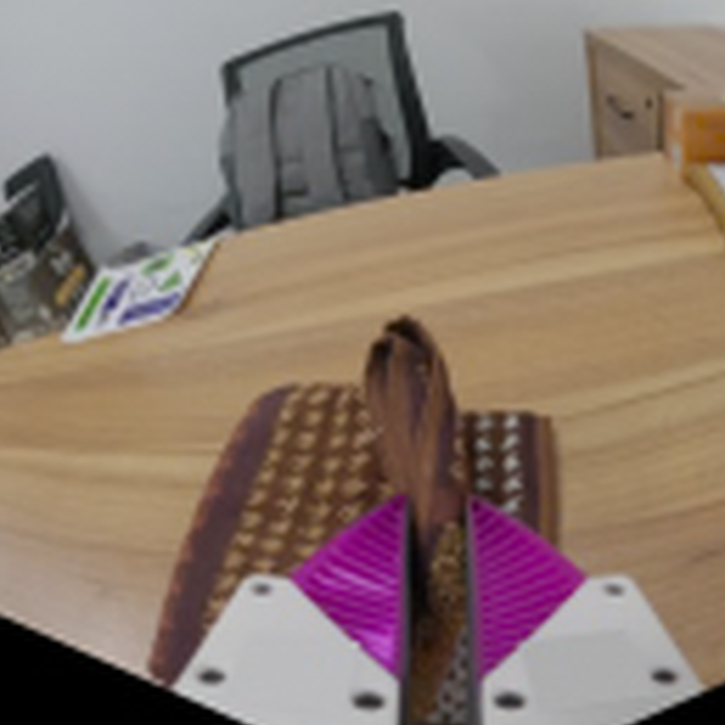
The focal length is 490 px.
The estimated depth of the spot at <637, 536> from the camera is 20 centimeters.
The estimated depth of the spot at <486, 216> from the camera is 42 centimeters.
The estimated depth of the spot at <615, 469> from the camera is 23 centimeters.
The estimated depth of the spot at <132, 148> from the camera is 150 centimeters.
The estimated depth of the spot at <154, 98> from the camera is 138 centimeters.
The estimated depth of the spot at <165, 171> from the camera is 157 centimeters.
